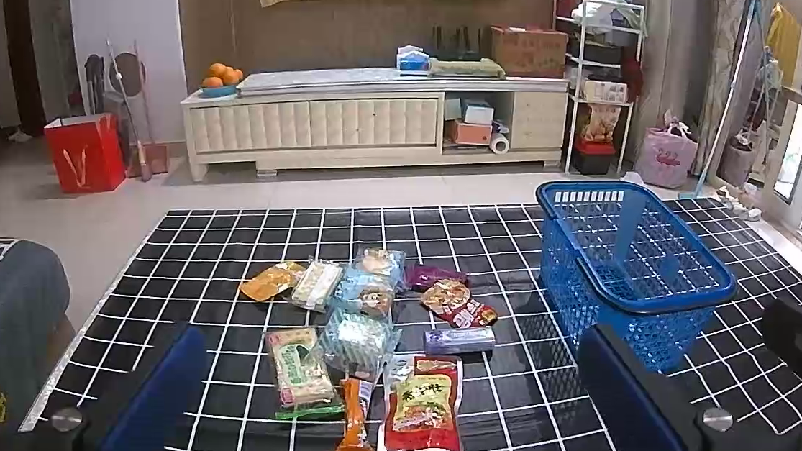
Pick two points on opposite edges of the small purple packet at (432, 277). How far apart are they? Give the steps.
Actual span ≈ 8.2 cm
Edge pixels: (406, 277), (467, 277)
Apparent span = 467 - 406 = 61 px
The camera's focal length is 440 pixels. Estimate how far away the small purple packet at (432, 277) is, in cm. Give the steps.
Depth = focal length * actual span / apparent span = 440 * 8.2 / 61 = 59.1 cm
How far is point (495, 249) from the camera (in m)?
0.65
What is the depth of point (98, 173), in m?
1.76
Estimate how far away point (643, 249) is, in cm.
53.8
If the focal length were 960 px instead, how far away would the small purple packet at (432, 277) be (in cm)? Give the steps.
Depth = focal length * actual span / apparent span = 960 * 8.2 / 61 = 129.0 cm
